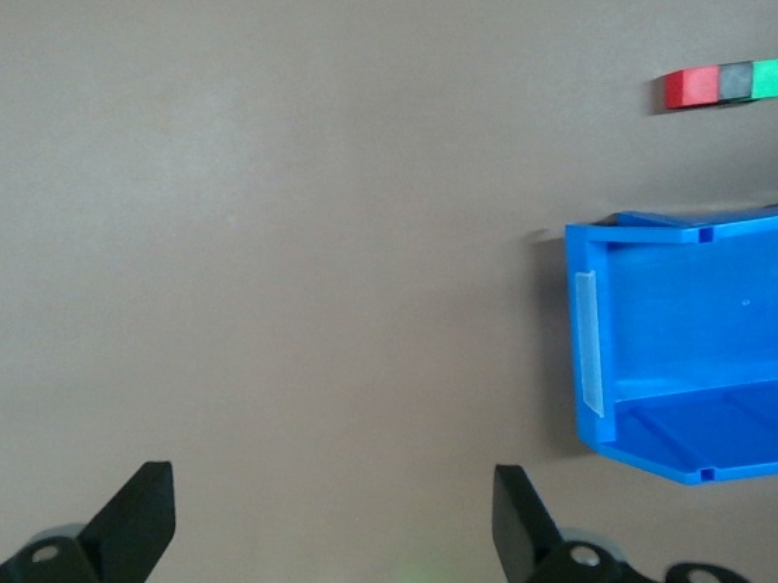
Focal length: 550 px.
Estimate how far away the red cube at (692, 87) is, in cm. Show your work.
Physical size ~ 3.5 cm
Edges: (690, 70), (695, 106)
Apparent size = sqrt((695 - 690)**2 + (106 - 70)**2) = 36 px
Depth = focal length * physical size / apparent size = 550 * 3.5 / 36 = 53.5 cm
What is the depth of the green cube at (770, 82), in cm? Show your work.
Physical size ~ 3.4 cm
Edges: (770, 60), (770, 97)
Apparent size = 97 - 60 = 37 px
Depth = focal length * physical size / apparent size = 550 * 3.4 / 37 = 50.5 cm
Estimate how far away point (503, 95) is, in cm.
56.4
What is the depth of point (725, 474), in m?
0.50
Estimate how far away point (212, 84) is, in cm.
56.5
